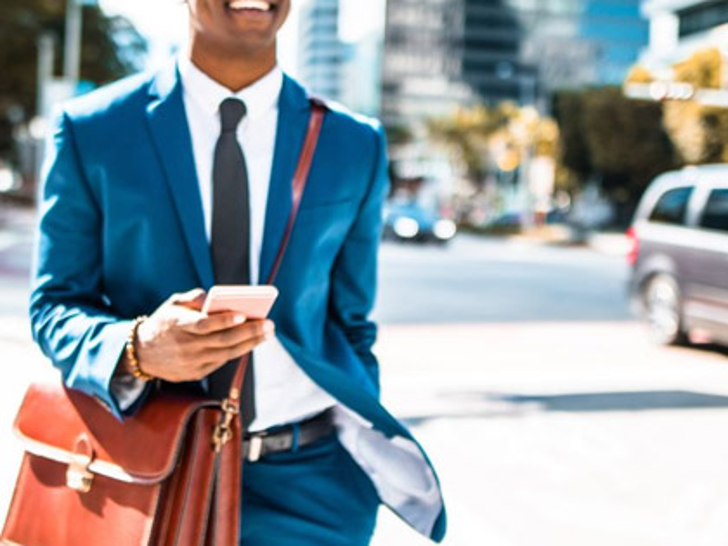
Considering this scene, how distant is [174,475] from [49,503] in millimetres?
255

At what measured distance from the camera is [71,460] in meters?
1.62

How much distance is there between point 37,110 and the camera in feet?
153

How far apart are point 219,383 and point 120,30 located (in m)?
62.3

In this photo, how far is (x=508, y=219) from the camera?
59.9m

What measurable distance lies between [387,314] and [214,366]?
1206 cm

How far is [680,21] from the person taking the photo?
6686 cm

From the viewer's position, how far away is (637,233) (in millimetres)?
11625

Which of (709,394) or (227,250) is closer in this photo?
(227,250)

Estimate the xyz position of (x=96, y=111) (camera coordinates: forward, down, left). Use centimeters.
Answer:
(176, -27, 44)

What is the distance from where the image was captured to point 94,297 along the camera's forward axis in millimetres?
1763

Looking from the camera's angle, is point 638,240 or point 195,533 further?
point 638,240

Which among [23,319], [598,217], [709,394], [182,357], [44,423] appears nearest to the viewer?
[182,357]

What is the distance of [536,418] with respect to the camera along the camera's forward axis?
7.28m

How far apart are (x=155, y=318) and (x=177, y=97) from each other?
477 millimetres

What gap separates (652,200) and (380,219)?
10015mm

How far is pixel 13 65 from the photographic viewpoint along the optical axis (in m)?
44.6

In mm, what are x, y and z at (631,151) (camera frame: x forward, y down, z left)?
(50322, -5427, -11892)

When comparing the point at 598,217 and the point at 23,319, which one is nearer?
the point at 23,319

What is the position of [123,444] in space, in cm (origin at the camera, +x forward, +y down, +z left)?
(157, 25, 35)

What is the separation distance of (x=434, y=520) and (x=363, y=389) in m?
0.26

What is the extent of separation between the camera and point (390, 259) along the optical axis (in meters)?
27.1

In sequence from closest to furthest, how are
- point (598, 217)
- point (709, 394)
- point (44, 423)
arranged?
1. point (44, 423)
2. point (709, 394)
3. point (598, 217)
